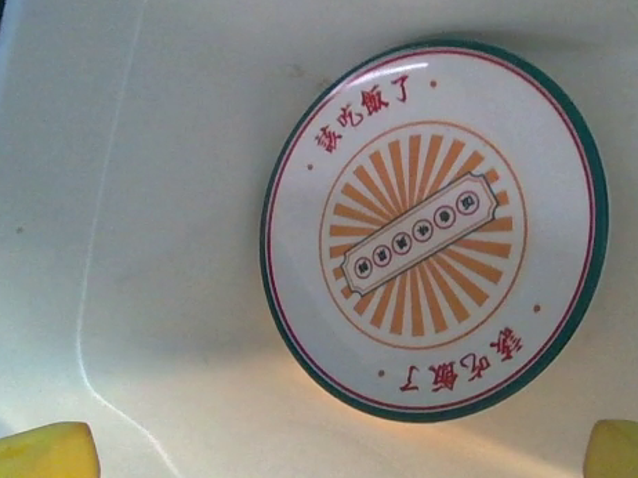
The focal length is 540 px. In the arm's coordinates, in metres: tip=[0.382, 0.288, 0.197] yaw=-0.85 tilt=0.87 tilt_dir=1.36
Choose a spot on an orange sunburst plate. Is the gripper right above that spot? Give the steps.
Orange sunburst plate: pixel (435, 230)
Where the gripper would land: (577, 391)
Offset right in the picture ≈ -0.052 m
Offset up in the picture ≈ 0.075 m
Picture right, in the arm's axes = (cos(yaw), sin(yaw)) = (cos(-0.85), sin(-0.85)) = (0.660, -0.751)
Picture up, in the arm's axes = (-sin(yaw), cos(yaw)) = (0.751, 0.660)
Move = offset right · picture right + offset up · picture up = -0.052 · (0.660, -0.751) + 0.075 · (0.751, 0.660) = (0.022, 0.089) m
Goal = tip + move = (0.382, 0.288) + (0.022, 0.089) = (0.404, 0.377) m
Distance to move = √(0.022² + 0.089²) = 0.092 m
Lined up (within 0.02 m)? 0.092 ≥ 0.02, so no
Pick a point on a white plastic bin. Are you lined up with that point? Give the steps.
White plastic bin: pixel (95, 188)
Where the gripper would land: (577, 391)
Offset right in the picture ≈ -0.166 m
Offset up in the picture ≈ 0.091 m
Picture right, in the arm's axes = (cos(yaw), sin(yaw)) = (cos(-0.85), sin(-0.85)) = (0.660, -0.751)
Picture up, in the arm's axes = (-sin(yaw), cos(yaw)) = (0.751, 0.660)
Move = offset right · picture right + offset up · picture up = -0.166 · (0.660, -0.751) + 0.091 · (0.751, 0.660) = (-0.041, 0.185) m
Goal = tip + move = (0.382, 0.288) + (-0.041, 0.185) = (0.341, 0.473) m
Distance to move = √((-0.041)² + 0.185²) = 0.189 m
Lined up (within 0.02 m)? 0.189 ≥ 0.02, so no
